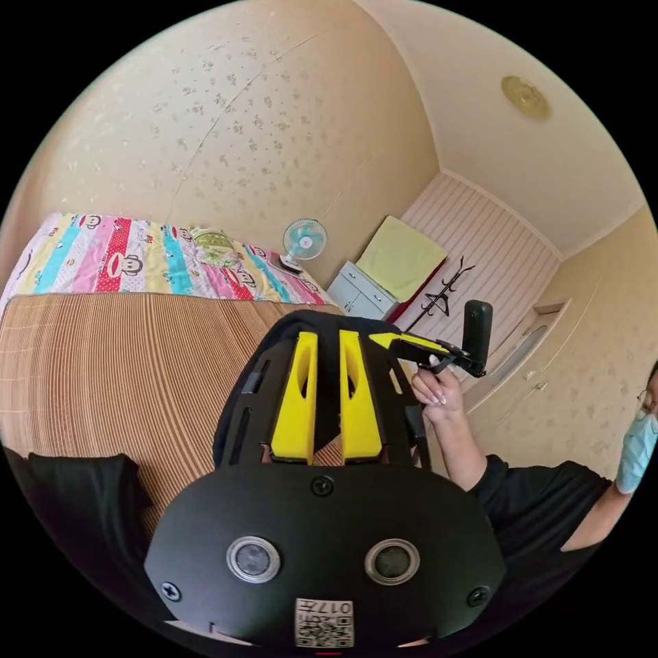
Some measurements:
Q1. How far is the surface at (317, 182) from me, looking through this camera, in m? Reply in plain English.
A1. From the lens, the surface at (317, 182) is about 1.268 m away.

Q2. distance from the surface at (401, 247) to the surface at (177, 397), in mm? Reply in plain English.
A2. The real-world distance between the surface at (401, 247) and the surface at (177, 397) is approximately 2425 mm.

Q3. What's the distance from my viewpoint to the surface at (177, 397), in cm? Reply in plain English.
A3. The surface at (177, 397) has a depth from the camera of 35.4 cm.

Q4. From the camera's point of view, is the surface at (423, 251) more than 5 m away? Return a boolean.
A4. False

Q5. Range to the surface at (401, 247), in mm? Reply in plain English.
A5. From the lens, the surface at (401, 247) is about 2082 mm away.

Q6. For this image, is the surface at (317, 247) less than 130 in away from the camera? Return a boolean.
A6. True

